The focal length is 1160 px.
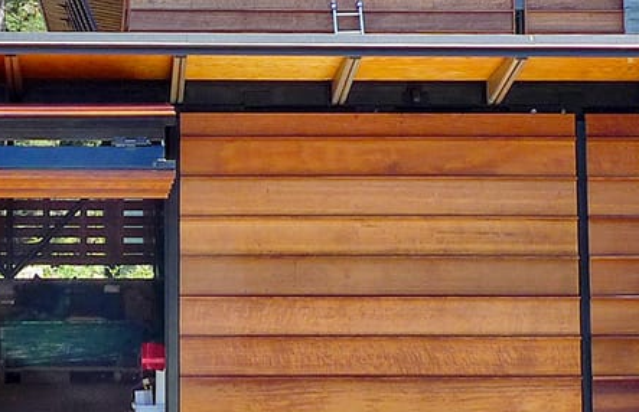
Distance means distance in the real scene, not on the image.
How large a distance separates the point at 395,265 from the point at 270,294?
86 centimetres

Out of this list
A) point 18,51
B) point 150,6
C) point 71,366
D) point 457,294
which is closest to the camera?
point 18,51

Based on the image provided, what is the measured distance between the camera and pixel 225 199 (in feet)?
25.1

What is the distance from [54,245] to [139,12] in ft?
15.6

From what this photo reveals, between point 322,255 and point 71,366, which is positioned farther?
point 71,366

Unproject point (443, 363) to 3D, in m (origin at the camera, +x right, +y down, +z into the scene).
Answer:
(0.80, 1.03, 7.87)

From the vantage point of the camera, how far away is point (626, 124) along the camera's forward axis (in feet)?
26.5

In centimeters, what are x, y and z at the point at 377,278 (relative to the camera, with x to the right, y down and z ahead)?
(37, 48, 783)

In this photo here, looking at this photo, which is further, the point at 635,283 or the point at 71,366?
the point at 71,366

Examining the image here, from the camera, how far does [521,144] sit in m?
7.99

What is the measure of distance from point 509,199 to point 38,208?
7.32 meters

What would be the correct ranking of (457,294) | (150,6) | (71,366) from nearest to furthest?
1. (457,294)
2. (150,6)
3. (71,366)

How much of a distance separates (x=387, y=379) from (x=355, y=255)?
0.83 metres

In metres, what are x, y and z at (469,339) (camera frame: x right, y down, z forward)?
(0.97, 0.87, 7.90)

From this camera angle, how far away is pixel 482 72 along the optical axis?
776cm

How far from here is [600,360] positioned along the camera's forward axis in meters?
8.04

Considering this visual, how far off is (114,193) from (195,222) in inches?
25.3

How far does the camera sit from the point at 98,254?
45.4ft

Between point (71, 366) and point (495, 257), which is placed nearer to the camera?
point (495, 257)

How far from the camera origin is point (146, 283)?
41.7 feet

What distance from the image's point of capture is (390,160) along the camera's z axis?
25.8ft

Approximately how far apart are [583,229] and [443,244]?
0.94m

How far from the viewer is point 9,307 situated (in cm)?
1251
